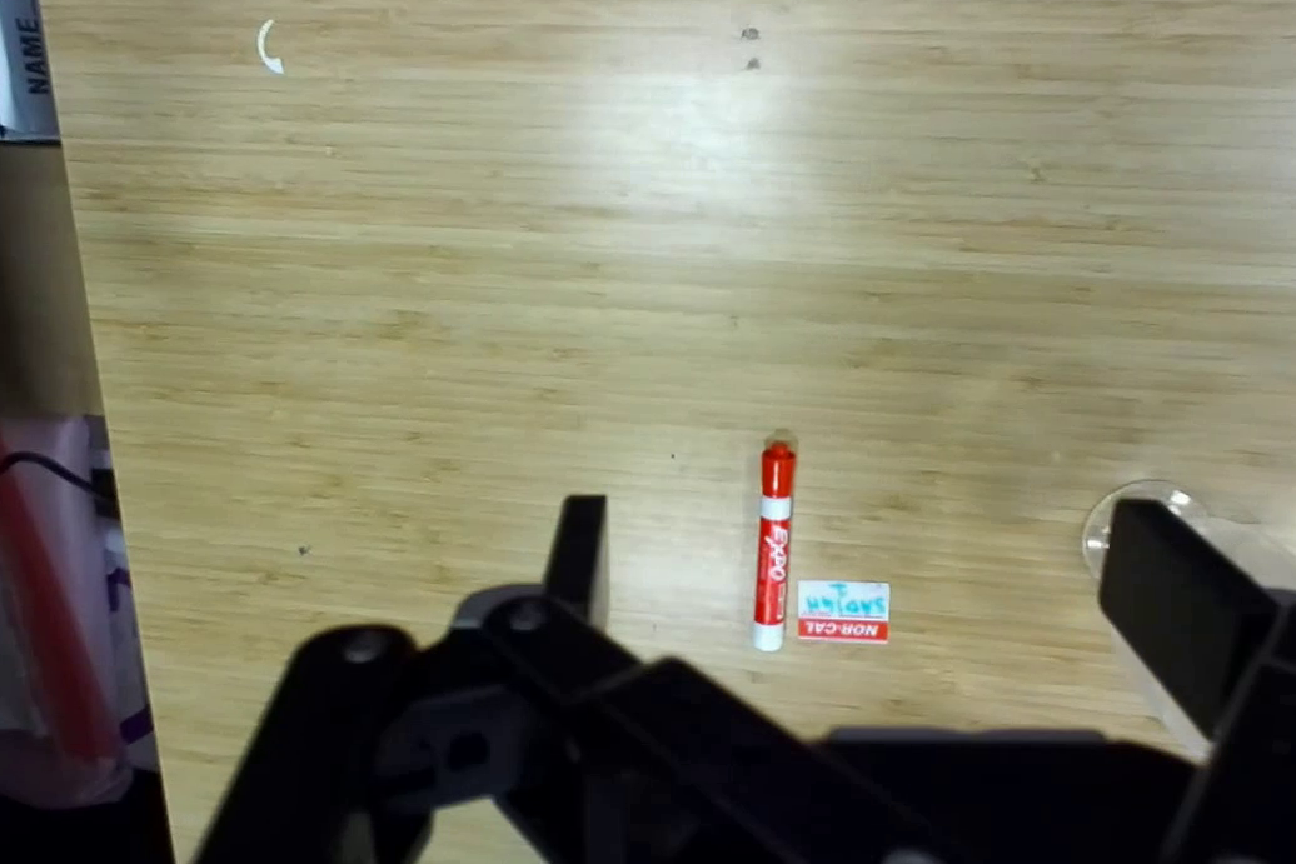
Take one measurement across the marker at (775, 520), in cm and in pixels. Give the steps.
True span ≈ 12.4 cm
Opposite edges: (770, 650), (779, 437)
Span in the image = √((779 − 770)² + (650 − 437)²) = 213 px
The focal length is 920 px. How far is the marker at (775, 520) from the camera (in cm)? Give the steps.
Depth = focal length × true span ÷ span in the image = 920 × 12.4 ÷ 213 = 53.6 cm
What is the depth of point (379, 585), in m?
0.570
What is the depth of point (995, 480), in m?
0.490
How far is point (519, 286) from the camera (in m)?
0.500
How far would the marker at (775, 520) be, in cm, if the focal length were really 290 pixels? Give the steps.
Depth = focal length × true span ÷ span in the image = 290 × 12.4 ÷ 213 = 16.9 cm
